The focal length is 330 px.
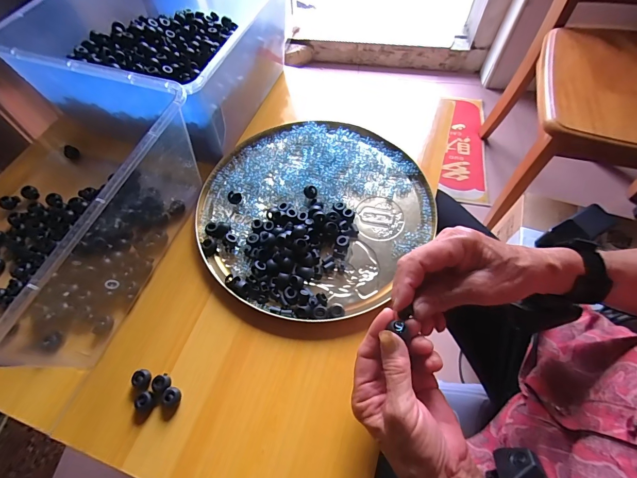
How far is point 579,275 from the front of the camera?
0.971 feet

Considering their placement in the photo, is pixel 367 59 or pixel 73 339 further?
pixel 367 59

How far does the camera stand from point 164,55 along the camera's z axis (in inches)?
20.29

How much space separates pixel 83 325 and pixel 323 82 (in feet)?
4.529

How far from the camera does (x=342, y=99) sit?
1521 millimetres

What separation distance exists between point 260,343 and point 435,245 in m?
0.205

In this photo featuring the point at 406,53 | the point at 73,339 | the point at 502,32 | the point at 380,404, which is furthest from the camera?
the point at 406,53

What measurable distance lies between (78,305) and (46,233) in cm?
12.1

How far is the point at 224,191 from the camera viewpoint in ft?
1.458

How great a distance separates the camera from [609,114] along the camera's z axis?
63.2 centimetres

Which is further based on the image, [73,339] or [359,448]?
[73,339]

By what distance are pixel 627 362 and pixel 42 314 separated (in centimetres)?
55.9

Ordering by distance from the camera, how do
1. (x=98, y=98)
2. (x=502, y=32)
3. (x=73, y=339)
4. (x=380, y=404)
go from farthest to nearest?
(x=502, y=32), (x=98, y=98), (x=73, y=339), (x=380, y=404)

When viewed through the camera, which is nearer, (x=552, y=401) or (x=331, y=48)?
(x=552, y=401)

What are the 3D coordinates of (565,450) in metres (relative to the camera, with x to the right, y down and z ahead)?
(0.222, 0.190, 0.299)

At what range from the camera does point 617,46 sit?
756 millimetres

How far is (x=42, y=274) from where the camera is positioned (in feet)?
0.781

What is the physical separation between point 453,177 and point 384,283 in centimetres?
84.3

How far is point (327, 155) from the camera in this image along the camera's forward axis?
0.462m

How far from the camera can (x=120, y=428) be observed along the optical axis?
0.316 m

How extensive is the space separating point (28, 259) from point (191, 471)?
310 mm

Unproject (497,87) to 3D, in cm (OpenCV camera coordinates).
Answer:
(74.0, -62.7, 137.4)

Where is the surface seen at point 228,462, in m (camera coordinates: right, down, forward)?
(-0.082, 0.203, 0.302)
